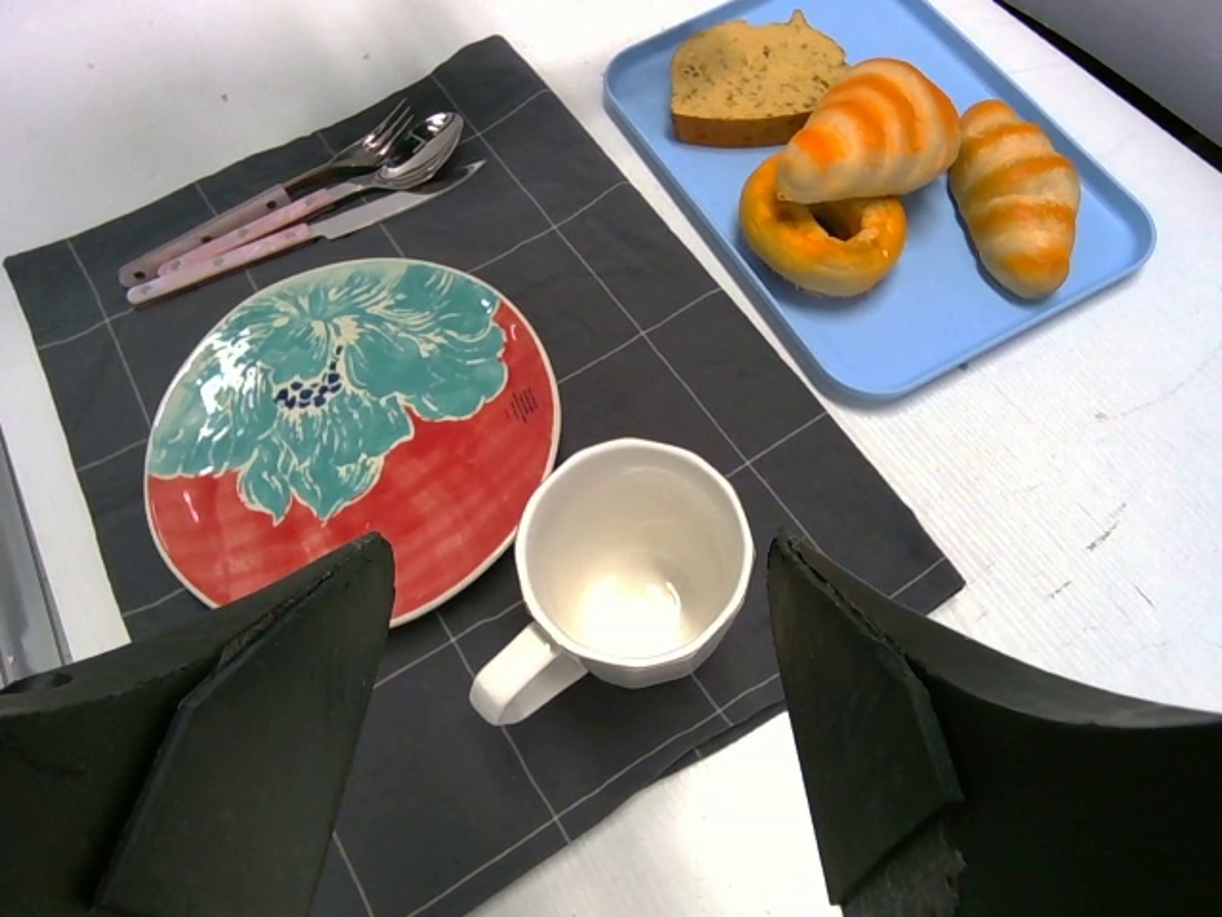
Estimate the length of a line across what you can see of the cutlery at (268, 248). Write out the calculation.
Real size ≈ 22.4 cm
Edges: (129, 297), (471, 177)
Size in the image = sqrt((471 - 129)^2 + (297 - 177)^2) = 362 px
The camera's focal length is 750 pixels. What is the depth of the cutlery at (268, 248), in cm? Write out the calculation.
Distance from the camera = focal length * real size / size in the image = 750 * 22.4 / 362 = 46.4 cm
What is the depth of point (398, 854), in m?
0.328
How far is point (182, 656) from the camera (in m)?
0.081
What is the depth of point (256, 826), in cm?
8.7
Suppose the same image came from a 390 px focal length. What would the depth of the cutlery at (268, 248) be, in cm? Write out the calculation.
Distance from the camera = focal length * real size / size in the image = 390 * 22.4 / 362 = 24.1 cm
